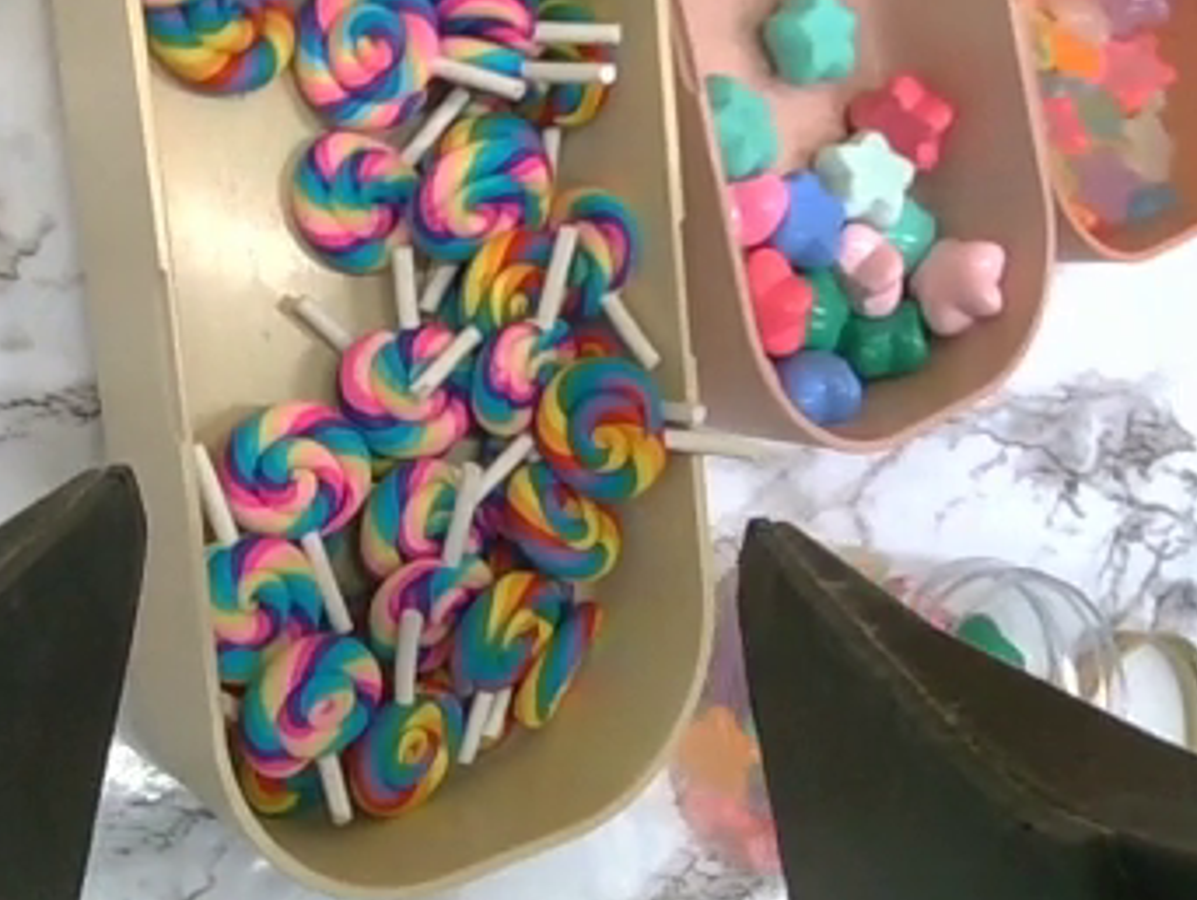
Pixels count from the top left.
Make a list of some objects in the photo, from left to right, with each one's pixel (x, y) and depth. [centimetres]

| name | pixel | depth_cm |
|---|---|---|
| rainbow lollipop | [264, 593] | 22.9 |
| rainbow lollipop | [299, 471] | 23.7 |
| rainbow lollipop | [316, 695] | 22.7 |
| rainbow lollipop | [351, 194] | 24.9 |
| rainbow lollipop | [404, 754] | 24.6 |
| rainbow lollipop | [512, 625] | 25.3 |
| rainbow lollipop | [551, 677] | 26.2 |
| colorful star bead | [862, 173] | 31.4 |
| colorful star bead | [887, 348] | 31.6 |
| colorful star bead | [915, 120] | 31.7 |

